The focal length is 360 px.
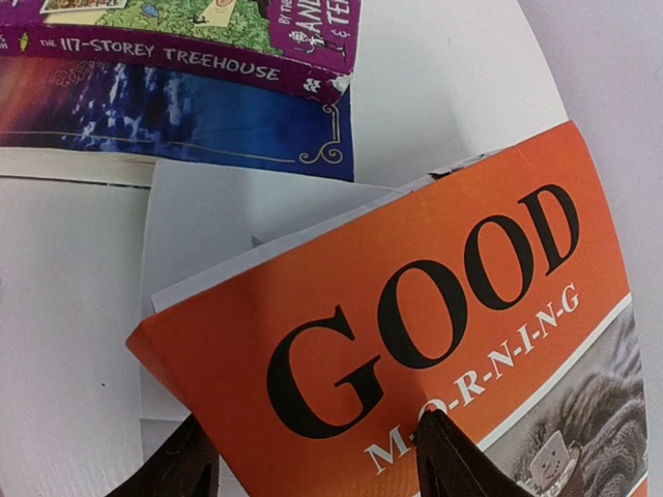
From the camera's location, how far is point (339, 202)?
13.1cm

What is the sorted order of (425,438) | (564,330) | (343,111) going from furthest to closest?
(343,111)
(564,330)
(425,438)

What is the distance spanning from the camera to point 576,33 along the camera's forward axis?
253 mm

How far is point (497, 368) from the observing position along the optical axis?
0.10m

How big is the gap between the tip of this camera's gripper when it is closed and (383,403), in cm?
2.0

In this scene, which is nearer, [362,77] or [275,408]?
[275,408]

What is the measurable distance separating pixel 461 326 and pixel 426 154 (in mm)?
128

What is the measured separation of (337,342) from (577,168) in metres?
0.12

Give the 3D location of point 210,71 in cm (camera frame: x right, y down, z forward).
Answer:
(-4.5, -7.0, 12.5)

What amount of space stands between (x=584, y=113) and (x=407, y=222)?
0.32 m

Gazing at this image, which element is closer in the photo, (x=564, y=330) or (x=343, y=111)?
(x=564, y=330)

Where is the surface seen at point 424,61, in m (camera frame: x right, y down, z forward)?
(0.066, -0.124, 0.209)

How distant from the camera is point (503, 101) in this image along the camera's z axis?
9.07 inches

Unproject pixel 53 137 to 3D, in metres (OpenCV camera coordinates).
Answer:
(-0.102, -0.042, 0.104)

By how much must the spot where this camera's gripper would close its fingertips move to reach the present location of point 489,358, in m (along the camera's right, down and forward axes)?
(0.047, -0.019, 0.001)

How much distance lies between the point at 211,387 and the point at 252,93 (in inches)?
4.36

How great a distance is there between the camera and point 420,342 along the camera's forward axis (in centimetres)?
8.9

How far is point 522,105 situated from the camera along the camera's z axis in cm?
23.9

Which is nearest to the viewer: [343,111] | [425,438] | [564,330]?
[425,438]

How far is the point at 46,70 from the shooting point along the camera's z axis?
10.5cm

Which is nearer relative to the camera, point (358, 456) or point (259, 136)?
point (358, 456)

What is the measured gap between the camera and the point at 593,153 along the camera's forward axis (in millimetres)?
268

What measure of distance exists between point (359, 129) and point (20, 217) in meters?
0.17

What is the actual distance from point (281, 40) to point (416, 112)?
0.11 meters

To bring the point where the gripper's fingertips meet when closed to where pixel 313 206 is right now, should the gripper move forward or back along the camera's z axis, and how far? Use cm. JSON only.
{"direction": "forward", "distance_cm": 3.3}

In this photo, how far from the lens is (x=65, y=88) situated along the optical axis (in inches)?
4.22

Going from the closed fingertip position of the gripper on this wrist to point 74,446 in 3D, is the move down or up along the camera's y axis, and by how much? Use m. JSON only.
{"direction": "down", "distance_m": 0.035}
